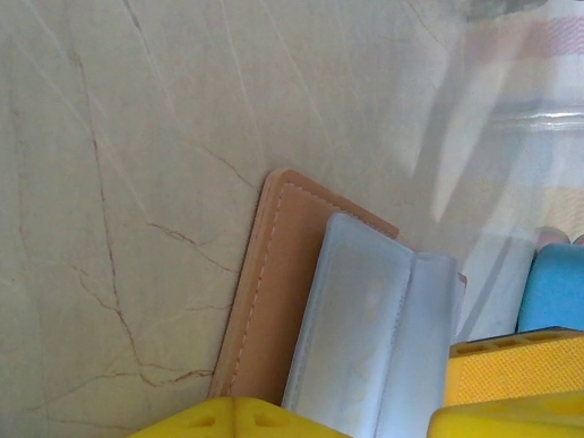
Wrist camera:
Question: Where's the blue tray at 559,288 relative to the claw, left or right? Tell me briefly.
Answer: To center on the blue tray at 559,288, the arm must translate right.

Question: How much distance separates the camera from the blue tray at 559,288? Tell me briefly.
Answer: From where the picture was taken, the blue tray at 559,288 is about 334 millimeters away.

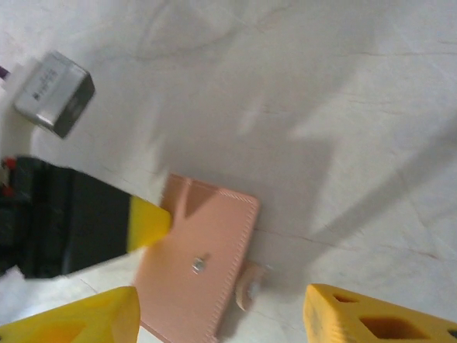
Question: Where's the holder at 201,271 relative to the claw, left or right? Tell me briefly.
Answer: To center on the holder at 201,271, the arm must translate left.

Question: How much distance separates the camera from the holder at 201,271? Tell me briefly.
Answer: From where the picture was taken, the holder at 201,271 is about 193 millimeters away.

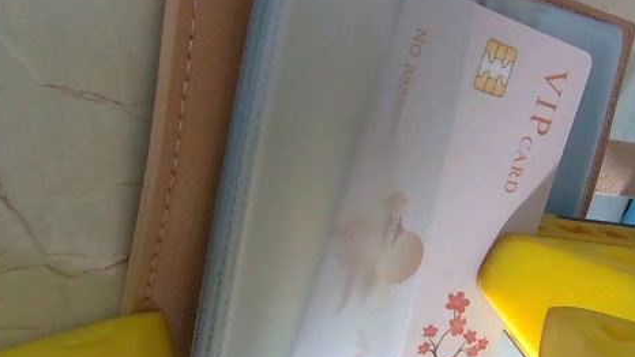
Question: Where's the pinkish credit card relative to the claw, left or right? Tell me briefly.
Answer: To center on the pinkish credit card, the arm must translate right.

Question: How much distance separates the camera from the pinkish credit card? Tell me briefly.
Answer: From where the picture was taken, the pinkish credit card is about 122 millimeters away.

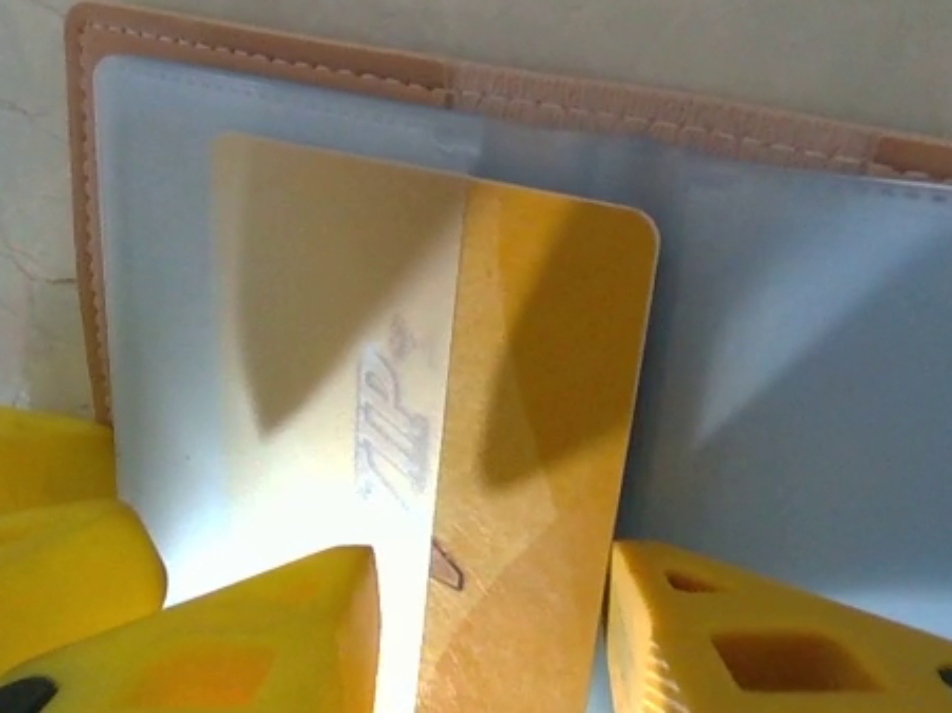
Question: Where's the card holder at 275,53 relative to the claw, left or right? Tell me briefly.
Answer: To center on the card holder at 275,53, the arm must translate left.

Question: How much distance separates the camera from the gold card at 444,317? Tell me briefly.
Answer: From where the picture was taken, the gold card at 444,317 is about 89 millimeters away.

